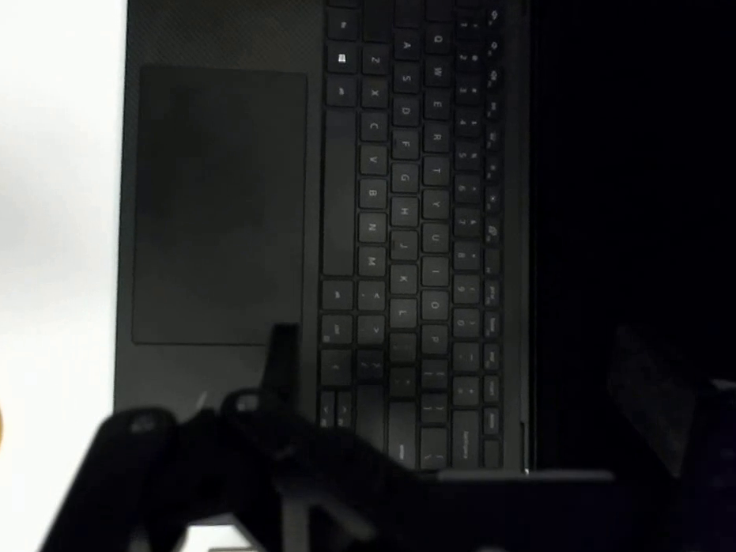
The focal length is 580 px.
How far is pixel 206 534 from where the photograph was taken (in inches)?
12.33

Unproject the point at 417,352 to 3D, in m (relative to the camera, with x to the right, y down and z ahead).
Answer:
(0.027, 0.042, 0.319)

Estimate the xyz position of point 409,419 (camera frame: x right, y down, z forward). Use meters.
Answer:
(0.022, 0.078, 0.315)

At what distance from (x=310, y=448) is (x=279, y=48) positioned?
0.27m

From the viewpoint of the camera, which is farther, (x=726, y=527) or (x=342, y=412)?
(x=342, y=412)

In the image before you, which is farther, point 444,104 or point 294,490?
point 444,104

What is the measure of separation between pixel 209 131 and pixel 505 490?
0.27 meters

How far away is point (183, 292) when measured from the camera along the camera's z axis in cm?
30.5

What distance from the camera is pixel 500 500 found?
0.300 feet

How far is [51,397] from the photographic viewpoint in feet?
1.00

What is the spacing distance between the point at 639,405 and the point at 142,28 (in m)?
0.30

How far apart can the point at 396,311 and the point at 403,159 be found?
84 millimetres

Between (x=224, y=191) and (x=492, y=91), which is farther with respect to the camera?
(x=492, y=91)

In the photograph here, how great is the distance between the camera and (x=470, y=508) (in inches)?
3.26

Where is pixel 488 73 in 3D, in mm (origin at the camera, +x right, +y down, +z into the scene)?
(68, -114, 331)

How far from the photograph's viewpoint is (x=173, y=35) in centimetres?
31.1

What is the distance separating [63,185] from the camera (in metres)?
0.31

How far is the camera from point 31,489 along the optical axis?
302mm

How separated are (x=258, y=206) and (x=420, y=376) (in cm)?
12.8

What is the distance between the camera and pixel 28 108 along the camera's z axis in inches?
12.03

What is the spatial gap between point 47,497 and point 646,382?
302 mm
